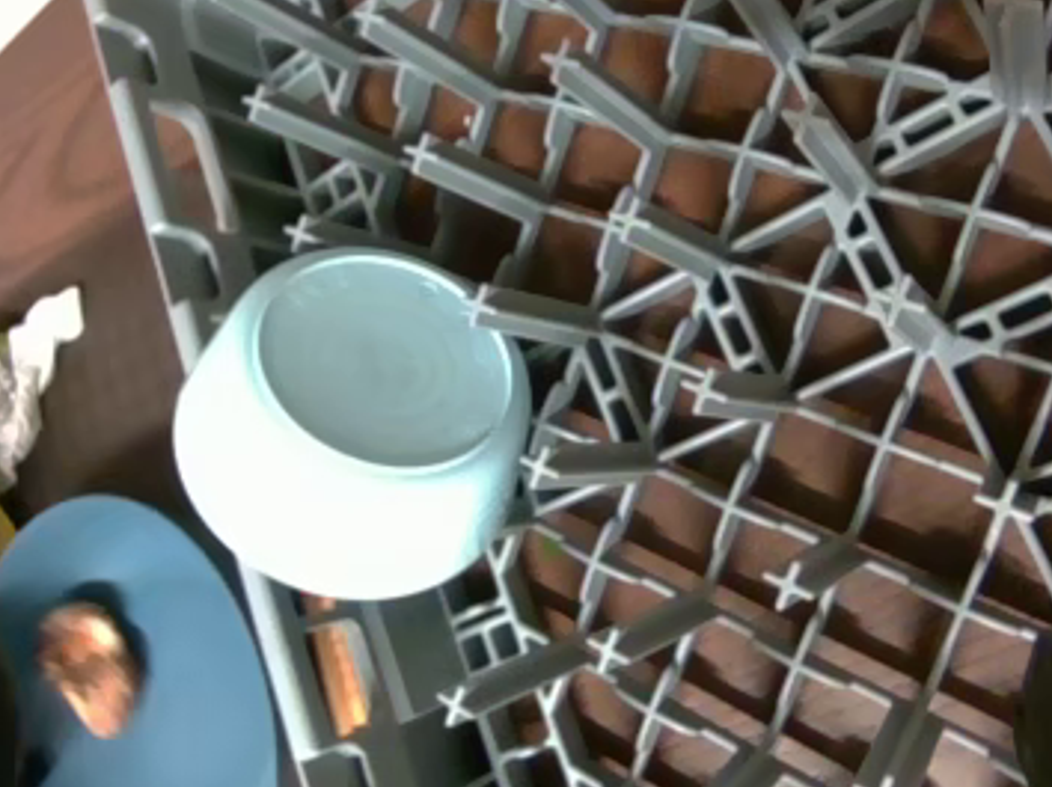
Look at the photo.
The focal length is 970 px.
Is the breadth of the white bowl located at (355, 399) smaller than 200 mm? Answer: Yep.
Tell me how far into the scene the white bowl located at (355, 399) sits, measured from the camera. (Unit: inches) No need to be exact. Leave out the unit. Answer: 11
